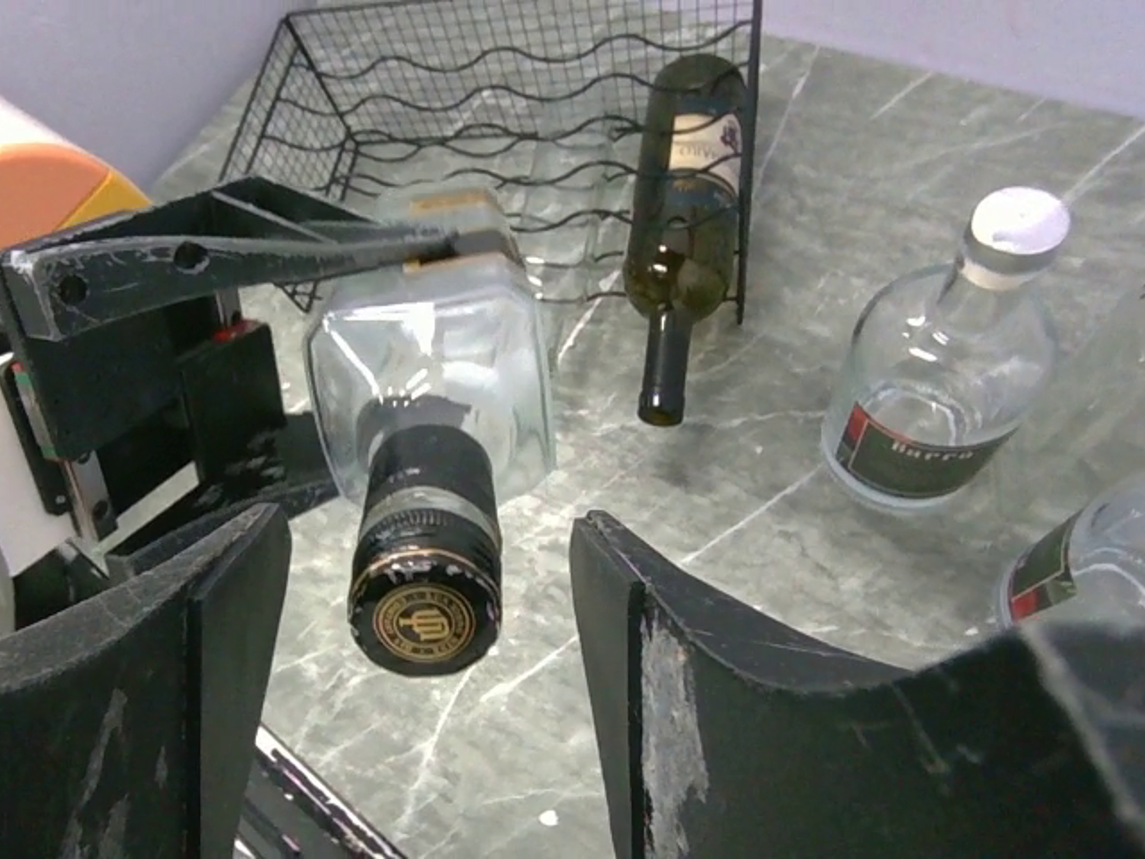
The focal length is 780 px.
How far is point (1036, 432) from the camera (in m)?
0.485
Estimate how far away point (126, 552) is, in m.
0.236
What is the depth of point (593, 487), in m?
0.550
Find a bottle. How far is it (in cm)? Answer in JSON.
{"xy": [954, 339], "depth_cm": 36.3}
